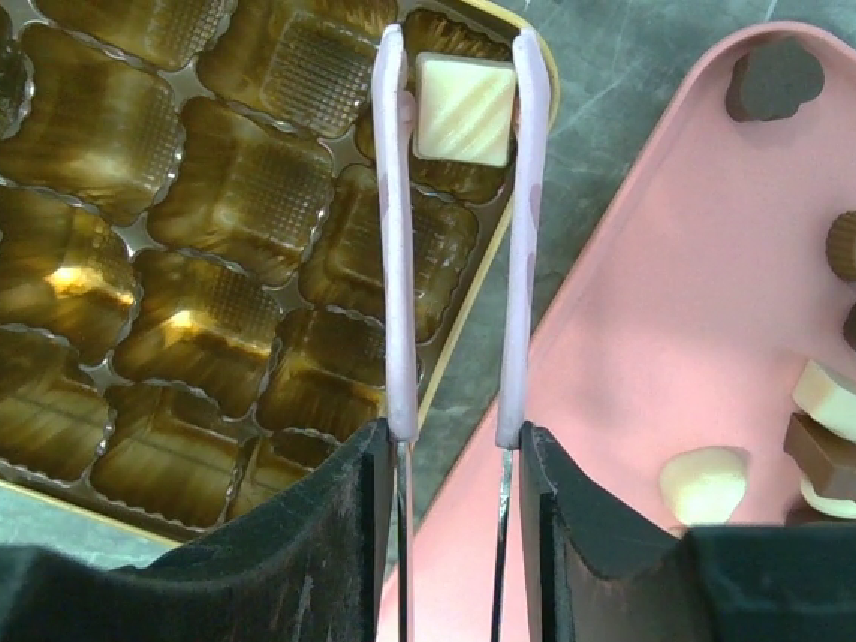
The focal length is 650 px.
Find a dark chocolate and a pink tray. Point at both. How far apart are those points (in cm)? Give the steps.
Dark chocolate: at (775, 83), depth: about 20.3 cm
Pink tray: at (701, 303), depth: about 23.8 cm
Offset across the image: about 6.7 cm
Depth offset = 23.8 - 20.3 = 3.5 cm
Total distance = sqrt(offset across the image^2 + depth offset^2) = sqrt(6.7^2 + 3.5^2) = 7.6 cm
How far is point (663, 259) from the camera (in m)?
0.234
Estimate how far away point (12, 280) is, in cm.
19.5
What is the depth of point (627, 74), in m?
0.219
